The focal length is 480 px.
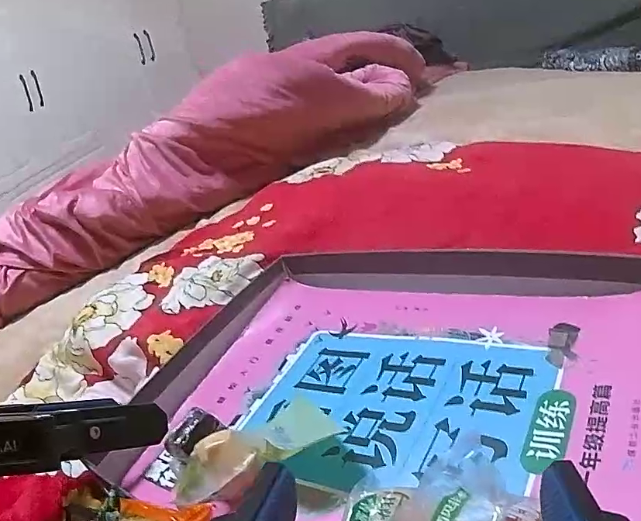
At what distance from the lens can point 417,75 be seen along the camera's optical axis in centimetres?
142.4

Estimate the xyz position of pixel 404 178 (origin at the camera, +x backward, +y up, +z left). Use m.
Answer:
(-0.565, 0.100, -0.098)

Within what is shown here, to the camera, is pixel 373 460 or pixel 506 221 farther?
pixel 506 221

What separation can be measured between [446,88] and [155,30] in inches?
82.93

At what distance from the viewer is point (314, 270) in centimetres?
38.1

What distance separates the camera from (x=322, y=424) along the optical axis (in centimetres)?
21.8

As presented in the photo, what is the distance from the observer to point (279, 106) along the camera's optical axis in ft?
2.69

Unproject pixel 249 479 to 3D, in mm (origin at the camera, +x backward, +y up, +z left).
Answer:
(-211, -103, 38)

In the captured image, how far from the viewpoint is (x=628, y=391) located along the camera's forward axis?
0.18m

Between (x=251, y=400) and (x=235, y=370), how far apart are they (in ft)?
0.12

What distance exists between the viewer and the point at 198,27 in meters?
2.77

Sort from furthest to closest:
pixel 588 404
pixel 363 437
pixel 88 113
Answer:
pixel 88 113 → pixel 363 437 → pixel 588 404

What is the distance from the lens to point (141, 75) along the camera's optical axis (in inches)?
102.10

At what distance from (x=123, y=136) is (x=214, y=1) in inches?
39.10

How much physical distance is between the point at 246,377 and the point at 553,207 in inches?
11.83

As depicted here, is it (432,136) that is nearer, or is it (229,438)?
(229,438)

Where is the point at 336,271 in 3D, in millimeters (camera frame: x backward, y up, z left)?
(-370, -9, -13)

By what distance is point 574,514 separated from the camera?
7.5cm

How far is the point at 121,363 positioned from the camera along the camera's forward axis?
1.227 ft

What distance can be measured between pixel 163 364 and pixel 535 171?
42.2 cm

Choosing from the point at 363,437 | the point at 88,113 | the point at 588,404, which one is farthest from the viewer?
the point at 88,113

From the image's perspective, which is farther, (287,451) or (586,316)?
(586,316)

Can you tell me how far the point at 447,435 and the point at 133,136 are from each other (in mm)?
815
